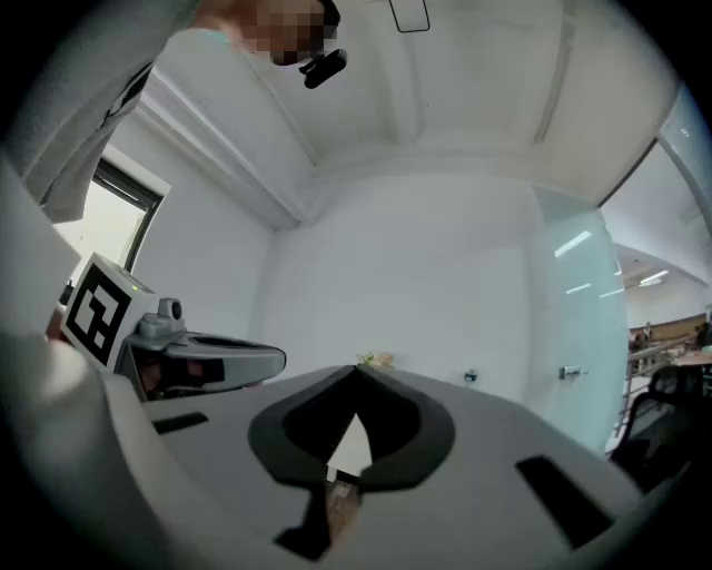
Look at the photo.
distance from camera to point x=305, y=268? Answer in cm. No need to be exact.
138 cm
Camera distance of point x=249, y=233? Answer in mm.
1418 mm
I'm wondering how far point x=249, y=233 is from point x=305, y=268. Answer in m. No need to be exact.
0.69 m
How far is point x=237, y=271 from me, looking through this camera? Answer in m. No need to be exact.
1.34 m
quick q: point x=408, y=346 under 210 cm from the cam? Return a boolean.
true
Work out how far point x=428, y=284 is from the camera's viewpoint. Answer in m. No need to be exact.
1.02 m
